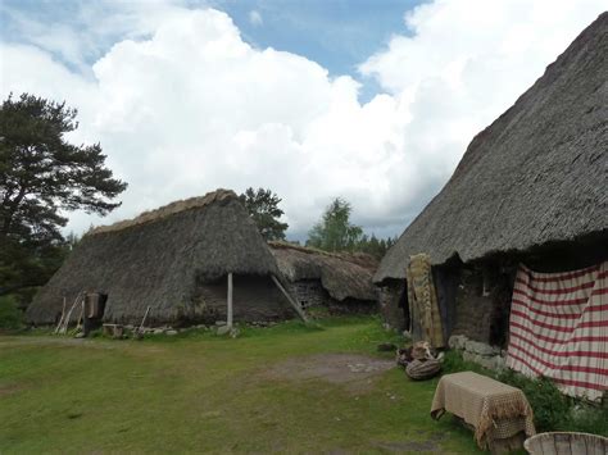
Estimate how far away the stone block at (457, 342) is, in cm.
916.4
